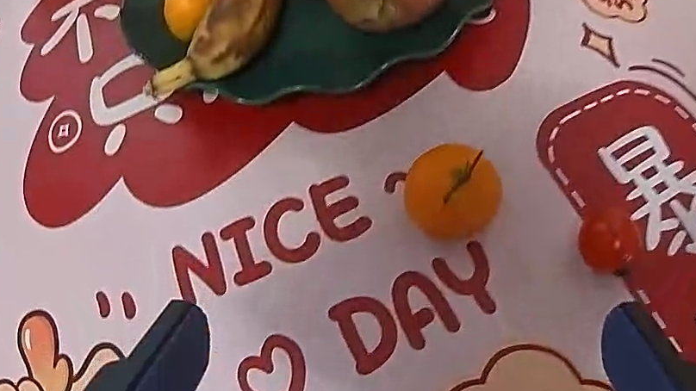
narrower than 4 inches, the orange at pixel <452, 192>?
Yes
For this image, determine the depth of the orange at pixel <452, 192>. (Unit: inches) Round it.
8 inches
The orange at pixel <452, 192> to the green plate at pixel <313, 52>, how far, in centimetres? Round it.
13 centimetres
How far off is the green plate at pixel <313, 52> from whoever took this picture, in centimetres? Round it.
28 centimetres
